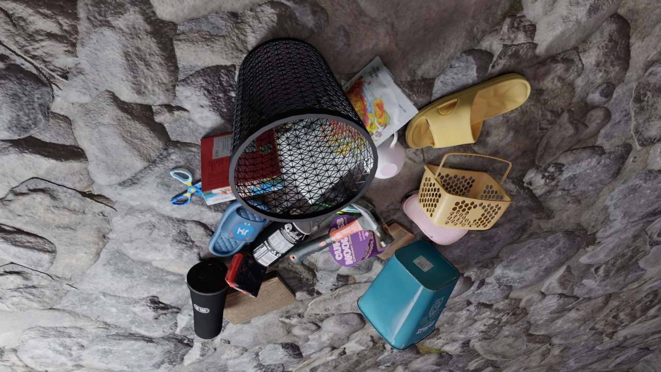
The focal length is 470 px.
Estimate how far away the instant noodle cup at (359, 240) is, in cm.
114.6
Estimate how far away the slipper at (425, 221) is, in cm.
119.6
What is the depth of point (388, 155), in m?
0.939
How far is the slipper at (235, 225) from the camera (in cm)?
108.9
